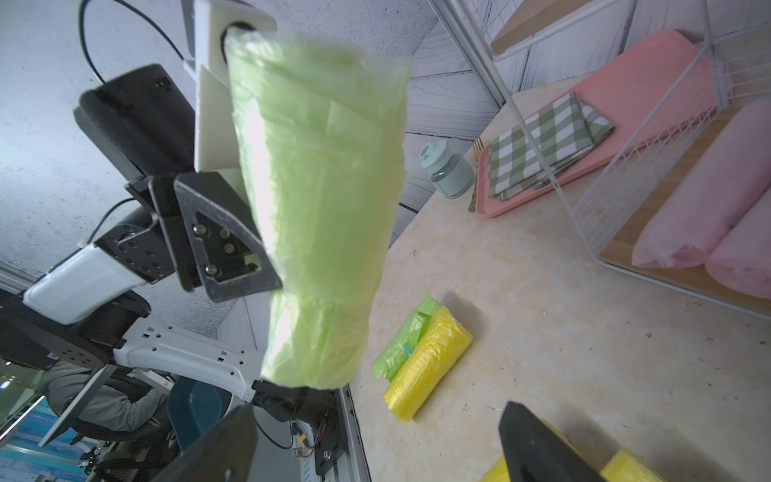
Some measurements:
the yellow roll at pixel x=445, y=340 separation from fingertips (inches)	10.3
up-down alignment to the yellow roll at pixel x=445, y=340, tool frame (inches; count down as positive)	6.0
